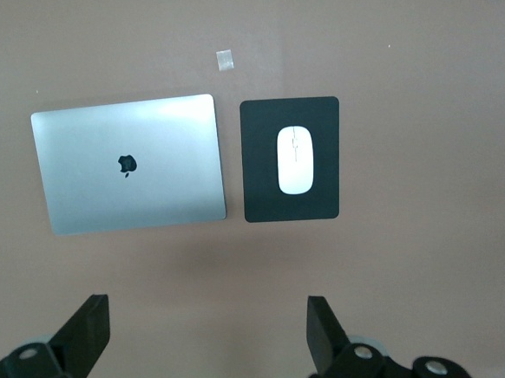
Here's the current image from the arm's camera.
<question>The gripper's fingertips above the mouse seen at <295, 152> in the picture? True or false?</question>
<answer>False.</answer>
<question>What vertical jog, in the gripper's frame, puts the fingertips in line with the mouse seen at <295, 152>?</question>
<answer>Move 2.7 in up.</answer>
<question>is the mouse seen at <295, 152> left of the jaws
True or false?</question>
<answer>False</answer>
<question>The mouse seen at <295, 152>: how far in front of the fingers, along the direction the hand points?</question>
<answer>About 16.0 in, forward only.</answer>
